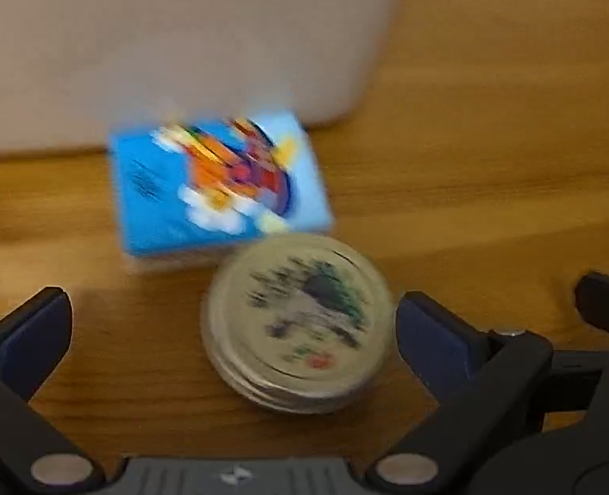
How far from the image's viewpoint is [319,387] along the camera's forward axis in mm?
155

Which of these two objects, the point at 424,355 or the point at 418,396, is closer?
the point at 424,355

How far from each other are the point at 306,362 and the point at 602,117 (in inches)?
8.70

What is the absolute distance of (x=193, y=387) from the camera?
0.562 ft

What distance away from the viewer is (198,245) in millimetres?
177

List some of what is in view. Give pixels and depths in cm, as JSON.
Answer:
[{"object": "printed lid", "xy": [297, 321], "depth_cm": 16.3}, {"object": "blue picture card box", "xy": [220, 187], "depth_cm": 18.6}]

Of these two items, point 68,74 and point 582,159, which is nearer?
point 68,74

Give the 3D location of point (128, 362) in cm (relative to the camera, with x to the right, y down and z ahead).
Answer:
(-5.2, 3.6, 17.1)

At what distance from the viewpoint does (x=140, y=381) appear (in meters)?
0.17

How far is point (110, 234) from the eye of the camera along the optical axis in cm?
19.4

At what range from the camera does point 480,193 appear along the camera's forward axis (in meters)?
0.23

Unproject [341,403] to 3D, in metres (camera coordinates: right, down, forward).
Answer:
(0.011, 0.044, 0.162)

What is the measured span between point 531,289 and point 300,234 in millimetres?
97

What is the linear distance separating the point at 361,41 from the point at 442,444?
14.8 centimetres

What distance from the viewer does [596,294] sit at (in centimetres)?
18.4

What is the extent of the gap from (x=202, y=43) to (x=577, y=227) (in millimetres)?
171

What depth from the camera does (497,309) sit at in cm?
20.5

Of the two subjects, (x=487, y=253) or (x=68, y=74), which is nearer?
(x=68, y=74)
